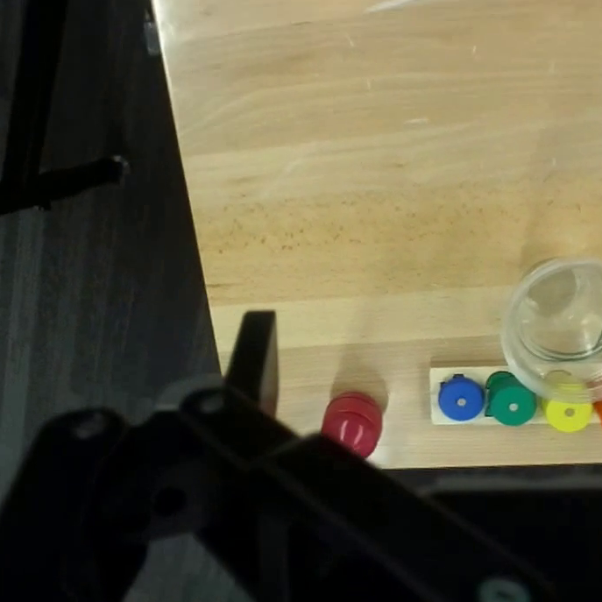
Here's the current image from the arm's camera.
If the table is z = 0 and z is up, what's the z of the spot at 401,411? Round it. Its height is 0 centimeters.
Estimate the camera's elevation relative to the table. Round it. The camera is at 52 centimeters.
